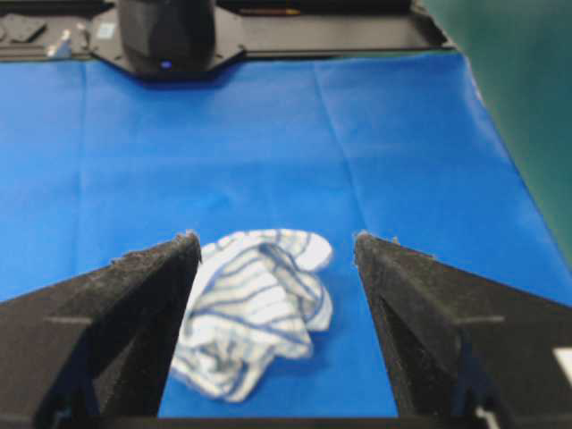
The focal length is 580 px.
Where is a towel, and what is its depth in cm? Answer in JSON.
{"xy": [255, 305], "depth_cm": 44.8}
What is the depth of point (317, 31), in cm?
87.1
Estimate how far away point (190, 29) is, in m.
0.72
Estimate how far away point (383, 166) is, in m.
0.65
